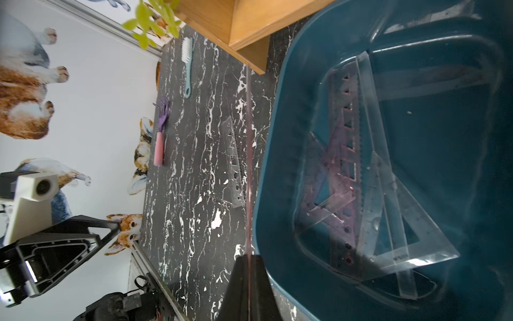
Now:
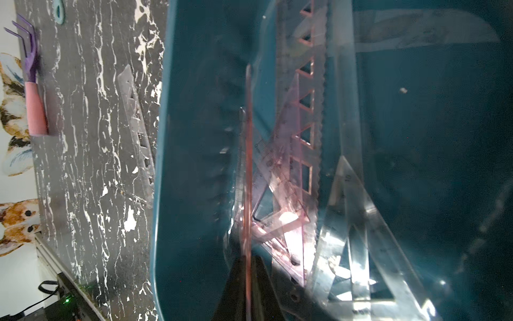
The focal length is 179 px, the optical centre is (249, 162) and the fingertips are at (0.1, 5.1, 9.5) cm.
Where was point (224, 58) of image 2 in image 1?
[297, 104]
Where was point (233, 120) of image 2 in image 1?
[301, 139]
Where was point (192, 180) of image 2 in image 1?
[279, 170]
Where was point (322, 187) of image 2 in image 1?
[363, 176]
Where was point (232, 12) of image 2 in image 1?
[303, 82]
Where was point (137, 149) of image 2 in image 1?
[230, 167]
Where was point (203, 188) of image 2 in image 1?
[284, 178]
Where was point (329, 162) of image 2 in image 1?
[366, 159]
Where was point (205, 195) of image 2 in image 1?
[285, 182]
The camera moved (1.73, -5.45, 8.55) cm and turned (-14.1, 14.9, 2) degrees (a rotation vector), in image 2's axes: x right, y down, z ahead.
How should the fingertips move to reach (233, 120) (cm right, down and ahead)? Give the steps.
In image 1: (301, 139)
Lens distortion: small
Corrected for the turn = (301, 139) rotated by (14.1, -14.9, -2) degrees = (253, 92)
Shift in y = 92 - 120 = -28 px
Pixels from centre = 92 - 162 = -70 px
Depth = (focal length * move down - pixels from centre * move ahead) / shift = (179 * (-5.45) - (-70) * 8.55) / (-28) = (-975.55 - (-598.5)) / (-28) = -377.05 / (-28) = 13.5 cm
Right of the camera ≈ -1.2 cm
Down from the camera ≈ -2.9 cm
Offset = (right, down, depth) - fingertips = (-1.2, -2.9, 13.5) - (0.1, 5.1, 9.5) = (-1.3, -8.0, 4.0) cm
Between the fingers? no
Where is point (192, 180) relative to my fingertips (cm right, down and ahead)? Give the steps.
In image 1: (279, 170)
Lens distortion: small
Corrected for the turn = (279, 170) rotated by (14.1, -14.9, -2) degrees = (232, 125)
Shift in y = 125 - 180 = -55 px
Pixels from centre = 125 - 162 = -37 px
Depth = (focal length * move down - pixels from centre * move ahead) / shift = (179 * (-5.45) - (-37) * 8.55) / (-55) = (-975.55 - (-316.35)) / (-55) = -659.2 / (-55) = 12.0 cm
Right of the camera = (x - centre x) * depth / focal length = (192 - 249) * 12.0 / 179 = -3.8 cm
Down from the camera = (y - centre y) * depth / focal length = (180 - 162) * 12.0 / 179 = 1.2 cm
Offset = (right, down, depth) - fingertips = (-3.8, 1.2, 12.0) - (0.1, 5.1, 9.5) = (-3.9, -3.9, 2.5) cm
Between the fingers? no
